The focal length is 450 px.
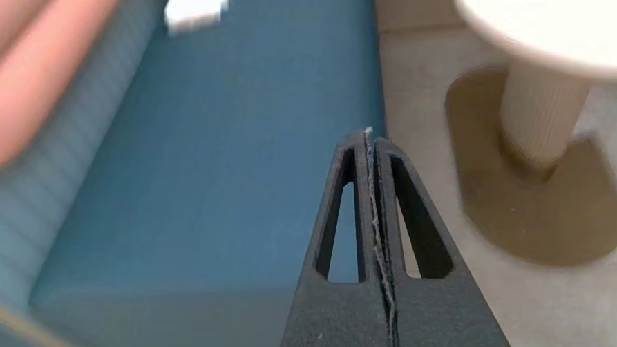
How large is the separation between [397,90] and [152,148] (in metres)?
0.841

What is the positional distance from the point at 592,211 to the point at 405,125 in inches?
20.59

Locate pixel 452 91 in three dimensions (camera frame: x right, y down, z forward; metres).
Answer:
(0.441, -0.251, 1.355)

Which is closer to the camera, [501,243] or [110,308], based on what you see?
[110,308]

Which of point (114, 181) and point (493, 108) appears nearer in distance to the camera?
point (114, 181)

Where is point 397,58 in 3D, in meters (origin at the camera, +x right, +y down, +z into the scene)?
(0.298, -0.386, 1.489)

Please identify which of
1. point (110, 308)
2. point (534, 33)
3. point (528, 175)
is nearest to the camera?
point (534, 33)

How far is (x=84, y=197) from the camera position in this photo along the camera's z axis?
0.748 m

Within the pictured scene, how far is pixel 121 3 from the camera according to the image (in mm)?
930

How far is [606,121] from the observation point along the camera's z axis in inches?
47.06

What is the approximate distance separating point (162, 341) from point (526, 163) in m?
0.919

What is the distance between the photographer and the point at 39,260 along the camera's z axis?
690 millimetres

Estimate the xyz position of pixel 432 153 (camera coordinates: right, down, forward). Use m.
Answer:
(0.339, -0.057, 1.217)

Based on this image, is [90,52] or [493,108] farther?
[493,108]

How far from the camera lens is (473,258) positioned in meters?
1.019

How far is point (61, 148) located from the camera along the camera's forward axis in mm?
749

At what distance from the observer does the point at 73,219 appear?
721 mm

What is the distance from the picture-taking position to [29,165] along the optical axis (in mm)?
681

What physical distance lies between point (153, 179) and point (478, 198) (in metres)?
0.771

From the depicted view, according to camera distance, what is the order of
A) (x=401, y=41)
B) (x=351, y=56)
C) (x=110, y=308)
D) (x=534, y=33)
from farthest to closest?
(x=401, y=41), (x=351, y=56), (x=110, y=308), (x=534, y=33)

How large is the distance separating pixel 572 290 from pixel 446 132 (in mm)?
516

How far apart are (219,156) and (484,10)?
18.86 inches

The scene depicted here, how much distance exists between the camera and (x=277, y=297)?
612 millimetres
